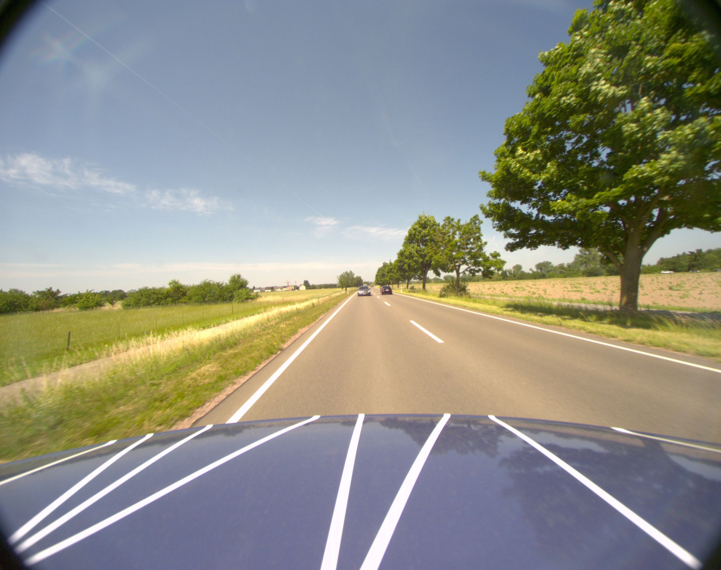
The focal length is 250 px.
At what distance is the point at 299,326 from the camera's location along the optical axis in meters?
10.6

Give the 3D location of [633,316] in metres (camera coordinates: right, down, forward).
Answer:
(7.96, 0.85, 7.43)

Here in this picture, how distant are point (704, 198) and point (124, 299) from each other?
66856mm

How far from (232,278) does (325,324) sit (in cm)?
4781

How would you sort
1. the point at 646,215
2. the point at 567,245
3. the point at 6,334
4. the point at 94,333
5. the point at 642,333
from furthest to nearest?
the point at 6,334 → the point at 94,333 → the point at 567,245 → the point at 646,215 → the point at 642,333

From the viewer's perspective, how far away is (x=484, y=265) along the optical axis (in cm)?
2248

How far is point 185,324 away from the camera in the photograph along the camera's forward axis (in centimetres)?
2108

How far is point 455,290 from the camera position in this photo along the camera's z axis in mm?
27782

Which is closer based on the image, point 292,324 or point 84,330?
point 292,324

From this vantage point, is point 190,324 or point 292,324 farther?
point 190,324

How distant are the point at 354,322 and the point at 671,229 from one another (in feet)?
37.0

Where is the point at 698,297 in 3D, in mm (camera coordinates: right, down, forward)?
(27306, 811, 20517)

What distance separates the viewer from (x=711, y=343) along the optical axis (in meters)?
5.84

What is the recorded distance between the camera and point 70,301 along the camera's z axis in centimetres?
5190

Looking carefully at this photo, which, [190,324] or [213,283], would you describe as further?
[213,283]

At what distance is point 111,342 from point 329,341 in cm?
1505

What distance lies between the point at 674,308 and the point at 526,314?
1030 centimetres

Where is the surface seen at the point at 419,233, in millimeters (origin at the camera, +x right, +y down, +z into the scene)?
(8595, -8195, 38034)

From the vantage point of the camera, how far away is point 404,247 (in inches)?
1537

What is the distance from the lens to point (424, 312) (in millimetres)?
14440

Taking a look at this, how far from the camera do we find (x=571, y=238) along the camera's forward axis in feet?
38.1

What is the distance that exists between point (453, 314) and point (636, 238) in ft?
23.4

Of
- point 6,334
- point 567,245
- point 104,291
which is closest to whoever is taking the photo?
point 567,245
